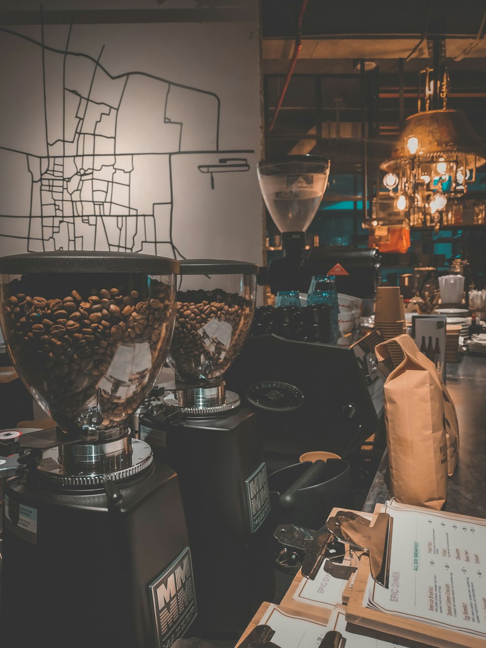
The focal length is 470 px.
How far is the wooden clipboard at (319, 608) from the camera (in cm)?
52.6
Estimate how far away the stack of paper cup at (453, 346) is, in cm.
233.0
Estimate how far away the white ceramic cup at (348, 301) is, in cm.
142.6
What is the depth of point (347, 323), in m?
1.391
